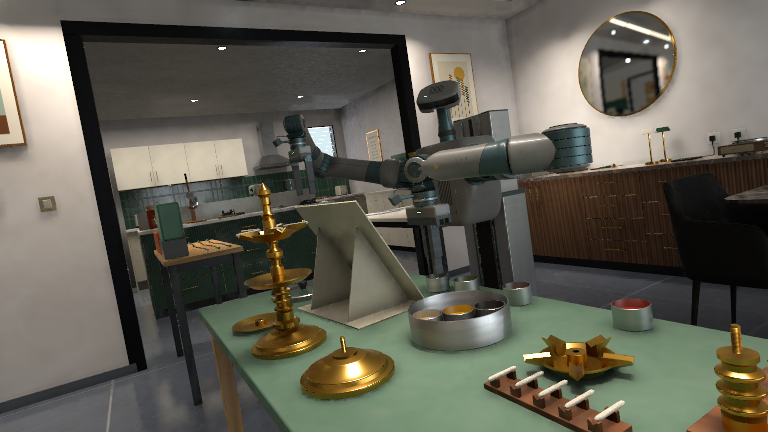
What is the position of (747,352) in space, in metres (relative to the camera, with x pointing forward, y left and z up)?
(0.410, -0.338, -0.127)

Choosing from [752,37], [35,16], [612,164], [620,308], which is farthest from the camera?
[612,164]

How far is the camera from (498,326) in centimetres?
73.9

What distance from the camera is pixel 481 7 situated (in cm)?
434.2

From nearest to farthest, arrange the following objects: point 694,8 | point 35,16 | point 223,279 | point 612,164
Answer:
point 35,16
point 694,8
point 612,164
point 223,279

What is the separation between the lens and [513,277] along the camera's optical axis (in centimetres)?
159.8

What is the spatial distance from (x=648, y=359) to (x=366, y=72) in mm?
6060

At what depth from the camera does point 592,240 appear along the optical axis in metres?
3.827

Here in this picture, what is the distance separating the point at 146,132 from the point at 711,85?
7217mm

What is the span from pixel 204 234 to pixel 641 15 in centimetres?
455.4

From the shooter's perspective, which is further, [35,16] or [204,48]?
[204,48]

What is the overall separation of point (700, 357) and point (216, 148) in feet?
24.286

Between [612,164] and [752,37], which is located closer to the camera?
[752,37]

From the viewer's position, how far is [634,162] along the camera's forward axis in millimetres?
3874

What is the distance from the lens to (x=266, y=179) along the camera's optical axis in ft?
25.911

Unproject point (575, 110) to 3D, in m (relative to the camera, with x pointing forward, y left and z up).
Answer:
(4.279, -1.859, 1.024)

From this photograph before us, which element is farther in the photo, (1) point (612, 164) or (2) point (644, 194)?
(1) point (612, 164)

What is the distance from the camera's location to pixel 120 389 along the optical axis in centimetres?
277.0

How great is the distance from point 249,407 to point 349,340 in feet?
5.582

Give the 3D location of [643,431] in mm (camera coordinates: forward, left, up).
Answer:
(455, -268, -223)

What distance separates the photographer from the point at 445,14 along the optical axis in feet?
14.382

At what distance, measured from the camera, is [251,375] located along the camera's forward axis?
0.760m

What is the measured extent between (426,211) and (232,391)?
812mm
